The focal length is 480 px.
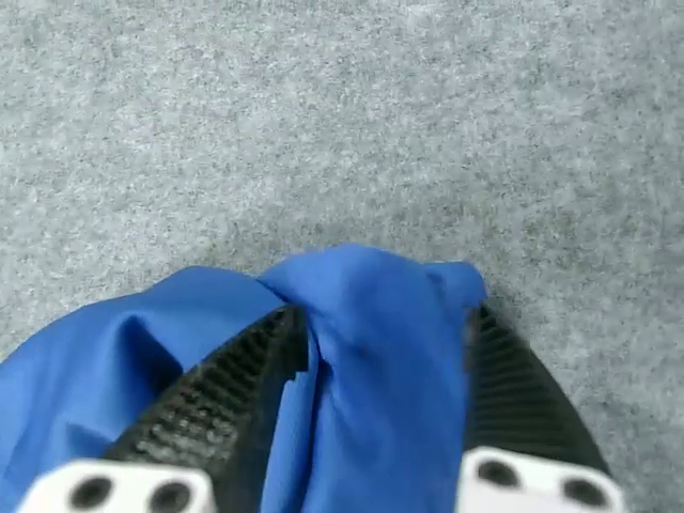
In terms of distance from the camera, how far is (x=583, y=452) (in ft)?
0.272

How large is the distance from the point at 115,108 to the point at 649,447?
9.99 inches

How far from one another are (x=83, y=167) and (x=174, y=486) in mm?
195

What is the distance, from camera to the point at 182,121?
0.218 m

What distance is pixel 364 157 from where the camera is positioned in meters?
0.195

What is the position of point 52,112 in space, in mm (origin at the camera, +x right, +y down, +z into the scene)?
(-138, -67, 238)

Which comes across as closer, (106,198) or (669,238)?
(669,238)

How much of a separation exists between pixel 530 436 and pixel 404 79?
14.7 cm

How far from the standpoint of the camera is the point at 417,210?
18.7 cm

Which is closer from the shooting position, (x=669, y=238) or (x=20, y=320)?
(x=669, y=238)

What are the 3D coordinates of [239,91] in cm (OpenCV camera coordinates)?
(-4.2, -6.9, 21.3)

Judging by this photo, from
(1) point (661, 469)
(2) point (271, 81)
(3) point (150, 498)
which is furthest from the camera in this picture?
(2) point (271, 81)

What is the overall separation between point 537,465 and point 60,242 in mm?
222

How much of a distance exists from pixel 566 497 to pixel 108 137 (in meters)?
0.227

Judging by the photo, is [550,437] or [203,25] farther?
[203,25]

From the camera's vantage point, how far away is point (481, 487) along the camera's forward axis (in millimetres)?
74

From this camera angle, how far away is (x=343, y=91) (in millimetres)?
200

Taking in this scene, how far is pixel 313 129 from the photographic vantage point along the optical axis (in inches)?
7.94

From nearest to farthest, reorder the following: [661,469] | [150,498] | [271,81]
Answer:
[150,498] → [661,469] → [271,81]

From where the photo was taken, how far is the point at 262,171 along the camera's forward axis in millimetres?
206

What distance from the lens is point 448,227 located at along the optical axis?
0.184 m

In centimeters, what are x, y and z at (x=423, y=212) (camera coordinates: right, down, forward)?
(3.4, -1.4, 18.7)

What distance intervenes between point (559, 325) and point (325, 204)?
0.320 ft
